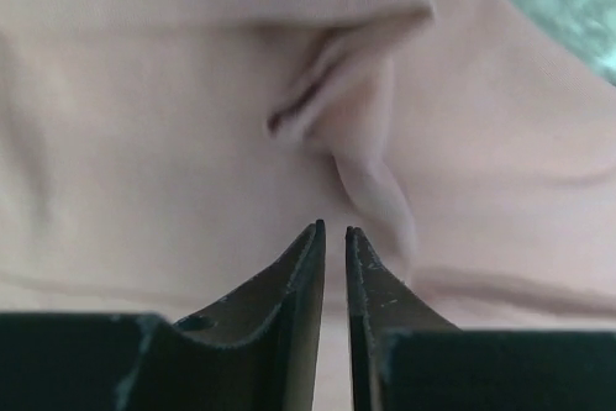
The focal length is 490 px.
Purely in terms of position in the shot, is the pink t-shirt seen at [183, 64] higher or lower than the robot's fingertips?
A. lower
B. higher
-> B
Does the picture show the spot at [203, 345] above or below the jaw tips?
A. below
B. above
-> A
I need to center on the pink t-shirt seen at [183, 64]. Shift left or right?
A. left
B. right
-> A
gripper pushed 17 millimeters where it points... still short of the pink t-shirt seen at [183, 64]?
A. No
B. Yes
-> B
